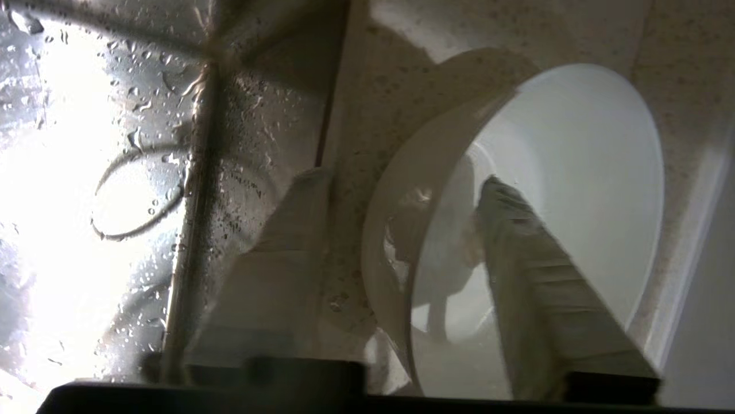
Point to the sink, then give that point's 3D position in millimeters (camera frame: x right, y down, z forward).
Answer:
(86, 144), at (-209, -47, 269)

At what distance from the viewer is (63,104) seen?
0.854 feet

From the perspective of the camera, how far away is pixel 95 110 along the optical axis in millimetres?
268

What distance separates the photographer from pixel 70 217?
272 millimetres

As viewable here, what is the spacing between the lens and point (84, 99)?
26.5cm

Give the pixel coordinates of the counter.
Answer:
(379, 114)

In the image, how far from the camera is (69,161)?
0.874 feet

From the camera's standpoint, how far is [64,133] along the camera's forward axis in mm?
263

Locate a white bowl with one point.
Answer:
[575,172]

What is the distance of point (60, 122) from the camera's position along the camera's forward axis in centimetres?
26.1
